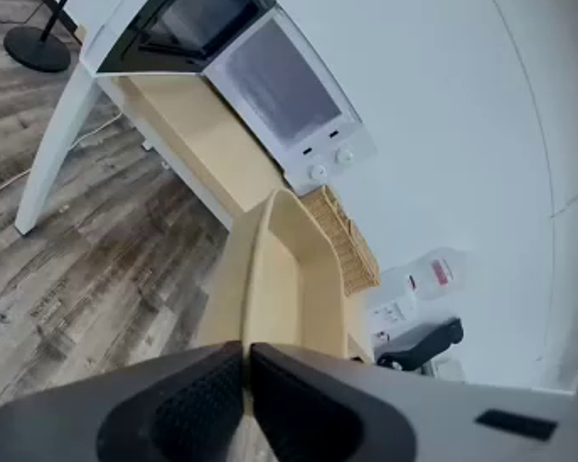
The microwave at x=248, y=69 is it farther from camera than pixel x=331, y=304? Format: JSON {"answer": true}
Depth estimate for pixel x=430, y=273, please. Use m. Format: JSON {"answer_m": 1.816}
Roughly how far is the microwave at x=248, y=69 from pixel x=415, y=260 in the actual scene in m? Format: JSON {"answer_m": 1.869}
